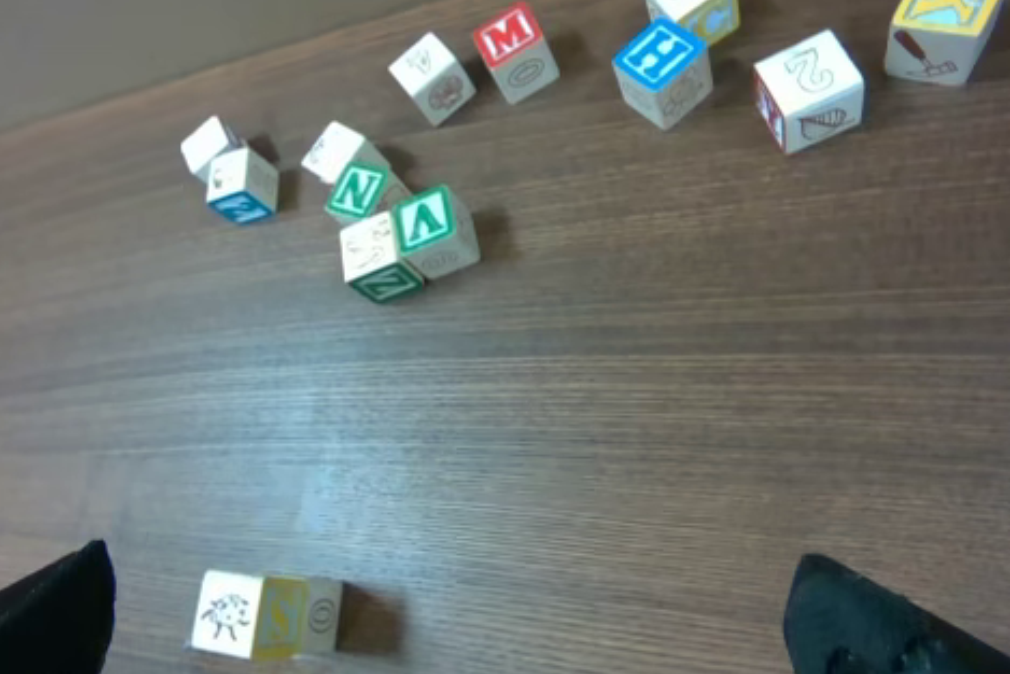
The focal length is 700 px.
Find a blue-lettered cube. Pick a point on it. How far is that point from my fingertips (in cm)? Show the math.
Where the fingertips would meet: at (447, 589), depth ≈ 9.5 cm
Blue-lettered cube: at (664, 57), depth ≈ 30.6 cm
Ahead = object depth − fingertip depth = 30.6 − 9.5 = 21.1 cm
Right of the fingertips ≈ 9.5 cm
Down from the fingertips ≈ -15.6 cm
Total distance = √(ahead² + right² + down²) = √(21.1² + 9.5² + (-15.6)²) = 27.9 cm
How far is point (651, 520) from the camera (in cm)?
27.2
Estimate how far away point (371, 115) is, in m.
0.417
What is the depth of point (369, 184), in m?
0.357
